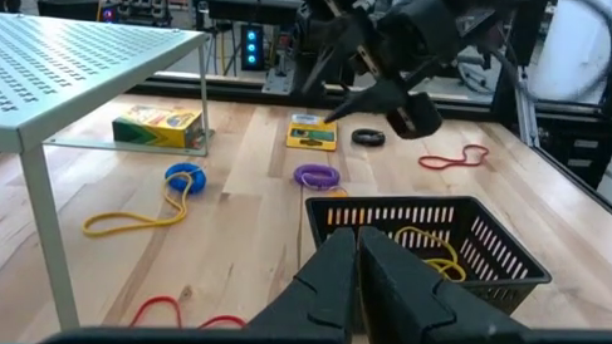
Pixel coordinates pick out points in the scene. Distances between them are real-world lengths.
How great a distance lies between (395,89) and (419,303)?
34.7 centimetres

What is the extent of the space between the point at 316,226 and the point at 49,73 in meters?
0.20

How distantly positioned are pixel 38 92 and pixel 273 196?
0.859 feet

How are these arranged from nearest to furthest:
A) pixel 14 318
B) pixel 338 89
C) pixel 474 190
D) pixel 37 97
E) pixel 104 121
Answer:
1. pixel 37 97
2. pixel 14 318
3. pixel 474 190
4. pixel 104 121
5. pixel 338 89

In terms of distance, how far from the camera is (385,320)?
8.0cm

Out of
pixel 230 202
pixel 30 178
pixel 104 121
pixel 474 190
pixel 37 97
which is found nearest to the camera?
pixel 30 178

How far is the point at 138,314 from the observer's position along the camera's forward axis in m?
0.29

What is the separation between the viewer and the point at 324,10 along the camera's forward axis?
0.40m

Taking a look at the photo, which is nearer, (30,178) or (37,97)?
(30,178)

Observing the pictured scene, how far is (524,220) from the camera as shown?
0.44m

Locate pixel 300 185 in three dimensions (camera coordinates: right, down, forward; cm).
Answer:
(-0.6, 1.6, 48.2)

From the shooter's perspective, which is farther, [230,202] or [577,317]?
[230,202]

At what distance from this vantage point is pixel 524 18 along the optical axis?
0.69m

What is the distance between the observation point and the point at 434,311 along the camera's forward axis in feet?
0.20

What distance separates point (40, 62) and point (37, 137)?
12.9 centimetres

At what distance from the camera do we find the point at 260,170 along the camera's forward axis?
51.0cm

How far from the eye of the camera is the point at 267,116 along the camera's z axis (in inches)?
27.33

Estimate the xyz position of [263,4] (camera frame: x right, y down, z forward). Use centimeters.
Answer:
(-12.0, -47.2, 114.6)

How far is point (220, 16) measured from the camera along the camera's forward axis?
1188 mm

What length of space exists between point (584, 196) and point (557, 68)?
378.5cm

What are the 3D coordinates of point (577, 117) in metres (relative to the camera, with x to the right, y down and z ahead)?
(0.528, -0.106, 0.768)

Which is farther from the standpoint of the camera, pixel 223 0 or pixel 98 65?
pixel 223 0

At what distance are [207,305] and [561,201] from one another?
43.4 centimetres
